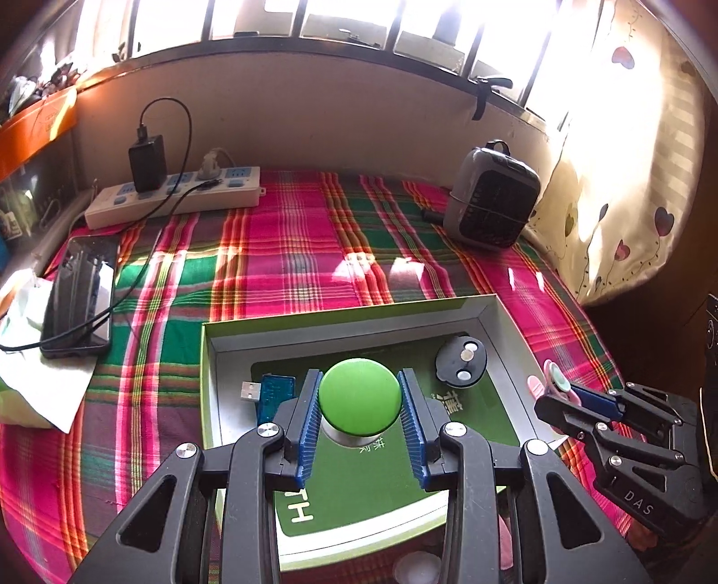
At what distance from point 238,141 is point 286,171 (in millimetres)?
95

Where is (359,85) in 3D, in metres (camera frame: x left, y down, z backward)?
(-0.002, -0.329, -0.319)

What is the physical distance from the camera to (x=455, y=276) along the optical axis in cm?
30.0

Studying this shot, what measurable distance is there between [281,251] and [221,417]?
0.554 feet

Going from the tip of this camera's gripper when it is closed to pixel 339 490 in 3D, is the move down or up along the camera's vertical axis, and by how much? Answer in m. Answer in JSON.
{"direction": "down", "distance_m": 0.076}

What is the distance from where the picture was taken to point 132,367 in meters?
0.152

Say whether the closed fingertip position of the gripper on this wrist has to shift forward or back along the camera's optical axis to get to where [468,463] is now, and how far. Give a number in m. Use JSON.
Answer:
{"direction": "back", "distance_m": 0.068}

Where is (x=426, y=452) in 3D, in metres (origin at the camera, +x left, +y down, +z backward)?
(-0.020, 0.043, -0.072)

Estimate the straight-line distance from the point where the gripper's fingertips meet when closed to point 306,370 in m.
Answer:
0.068

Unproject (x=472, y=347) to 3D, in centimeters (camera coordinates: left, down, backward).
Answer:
(-9.1, 3.3, -20.6)

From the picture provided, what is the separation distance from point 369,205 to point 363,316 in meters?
0.225

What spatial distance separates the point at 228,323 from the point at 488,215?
312 millimetres

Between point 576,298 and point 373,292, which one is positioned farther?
point 576,298

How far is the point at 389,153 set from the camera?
1.366 ft

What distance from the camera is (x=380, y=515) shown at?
13.2 centimetres

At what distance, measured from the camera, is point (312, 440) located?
8.7 centimetres

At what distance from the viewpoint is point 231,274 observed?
0.748 feet

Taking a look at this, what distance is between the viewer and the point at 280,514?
0.398 feet

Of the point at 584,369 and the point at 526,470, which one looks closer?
the point at 526,470

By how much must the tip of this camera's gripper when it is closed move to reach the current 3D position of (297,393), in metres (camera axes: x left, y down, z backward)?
(0.040, 0.023, -0.043)

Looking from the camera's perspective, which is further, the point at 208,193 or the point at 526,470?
the point at 208,193

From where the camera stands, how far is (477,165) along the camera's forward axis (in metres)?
0.273

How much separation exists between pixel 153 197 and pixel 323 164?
10.57 inches

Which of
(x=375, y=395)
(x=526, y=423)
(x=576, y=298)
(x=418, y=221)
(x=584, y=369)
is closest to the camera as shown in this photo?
(x=375, y=395)

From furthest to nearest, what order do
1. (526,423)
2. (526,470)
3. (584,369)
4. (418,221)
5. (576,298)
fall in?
(576,298), (418,221), (584,369), (526,423), (526,470)

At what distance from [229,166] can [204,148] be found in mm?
65

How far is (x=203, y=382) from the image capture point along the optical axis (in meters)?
0.135
